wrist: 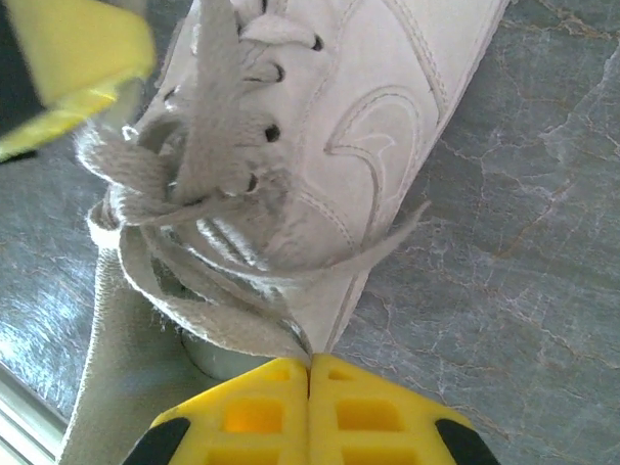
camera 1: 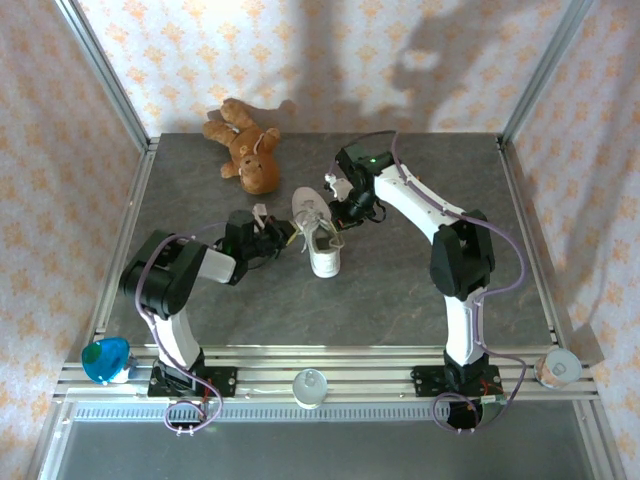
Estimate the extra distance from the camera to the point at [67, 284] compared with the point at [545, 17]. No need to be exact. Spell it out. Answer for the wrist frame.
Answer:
Twelve centimetres.
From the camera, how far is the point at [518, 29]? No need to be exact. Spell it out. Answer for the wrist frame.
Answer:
Fifteen centimetres.
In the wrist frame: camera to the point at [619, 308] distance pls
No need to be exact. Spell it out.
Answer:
Sixteen centimetres.
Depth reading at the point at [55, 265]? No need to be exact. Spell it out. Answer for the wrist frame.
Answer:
Twenty-seven centimetres.
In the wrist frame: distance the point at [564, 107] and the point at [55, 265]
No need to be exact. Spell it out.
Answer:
Thirty centimetres.
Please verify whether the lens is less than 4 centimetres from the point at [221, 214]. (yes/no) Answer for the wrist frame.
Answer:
No.
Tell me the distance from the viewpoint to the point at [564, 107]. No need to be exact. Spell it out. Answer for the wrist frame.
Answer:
Fifteen centimetres.
